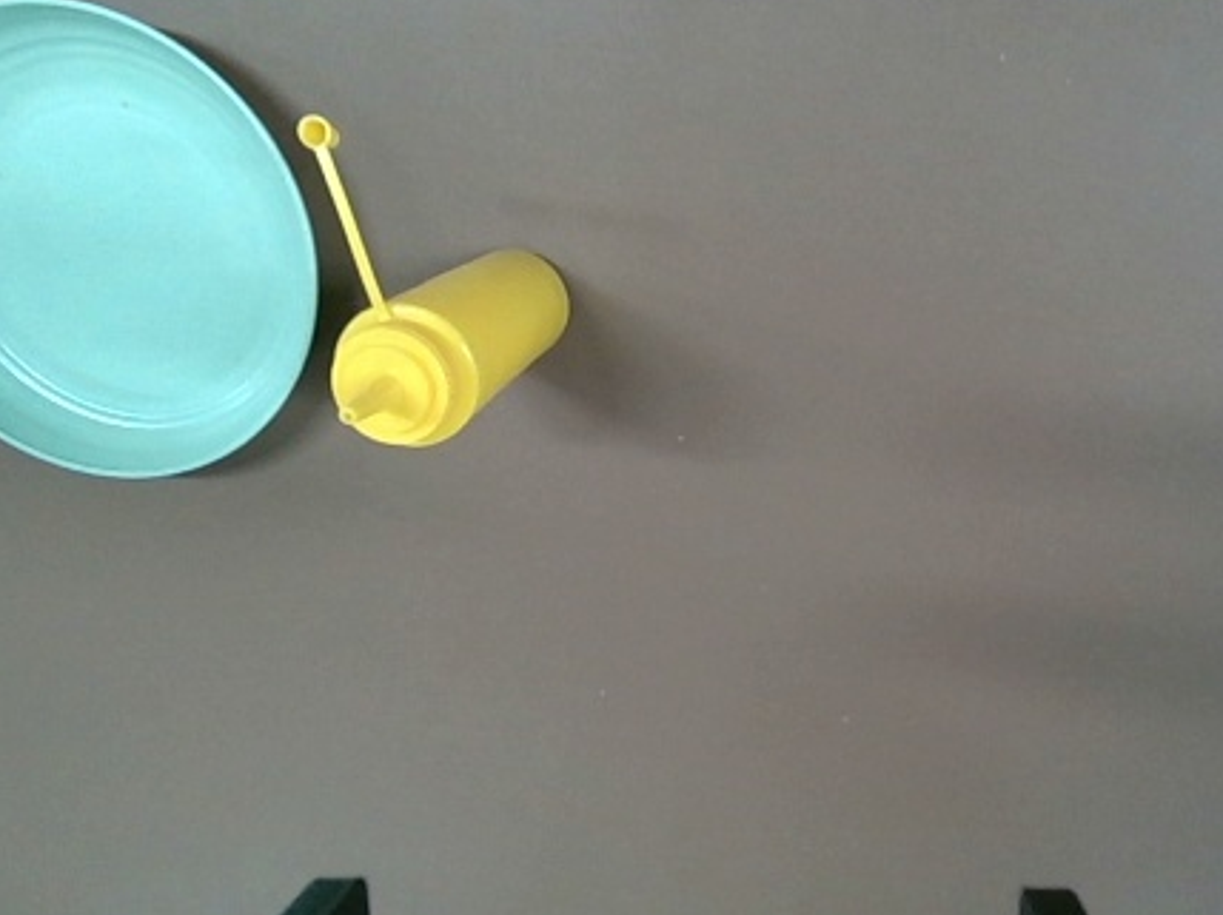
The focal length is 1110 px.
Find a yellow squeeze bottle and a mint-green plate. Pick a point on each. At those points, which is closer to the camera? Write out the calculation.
Yellow squeeze bottle: pixel (423, 360), depth ≈ 34.1 cm
Mint-green plate: pixel (89, 240), depth ≈ 47.9 cm
Compare the depths: 34.1 < 47.9
Answer: yellow squeeze bottle
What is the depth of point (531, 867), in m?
0.584
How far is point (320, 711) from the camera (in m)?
0.558
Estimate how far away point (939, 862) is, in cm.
56.9
